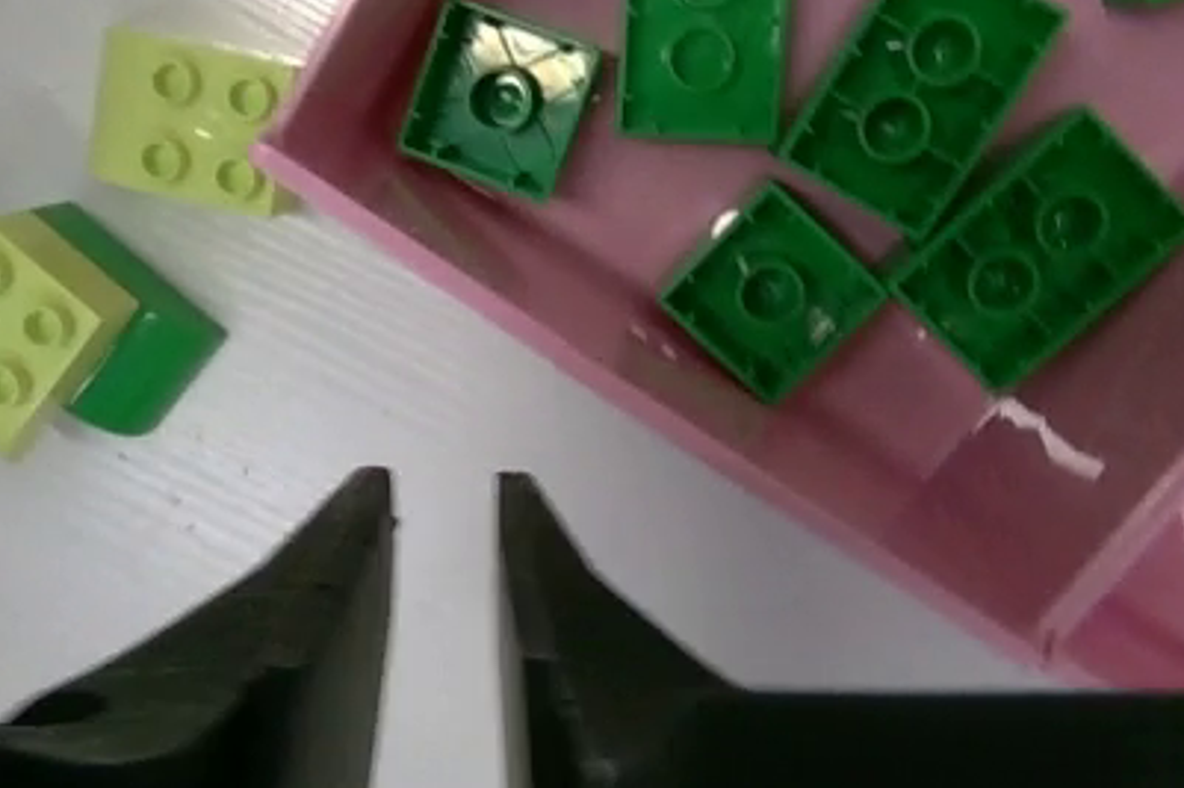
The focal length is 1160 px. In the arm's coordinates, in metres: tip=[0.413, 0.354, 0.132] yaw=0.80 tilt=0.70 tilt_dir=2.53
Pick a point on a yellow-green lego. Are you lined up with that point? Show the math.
Yellow-green lego: at (25, 314)
Spot straight below the gripper: (531, 347)
Gap right in the picture ≈ -0.095 m
Gap up in the picture ≈ 0.011 m
Picture right, in the arm's axes = (cos(yaw), sin(yaw)) = (cos(0.80), sin(0.80)) = (0.697, 0.717)
Picture up, in the arm's axes = (-sin(yaw), cos(yaw)) = (-0.717, 0.697)
Move = gap right × picture right + gap up × picture up = -0.095 × (0.697, 0.717) + 0.011 × (-0.717, 0.697) = (-0.074, -0.060) m
Goal = tip + move = (0.413, 0.354) + (-0.074, -0.060) = (0.339, 0.294) m
Distance to move = √((-0.074)² + (-0.060)²) = 0.095 m
Lined up (within 0.02 m)? 0.095 ≥ 0.02, so no
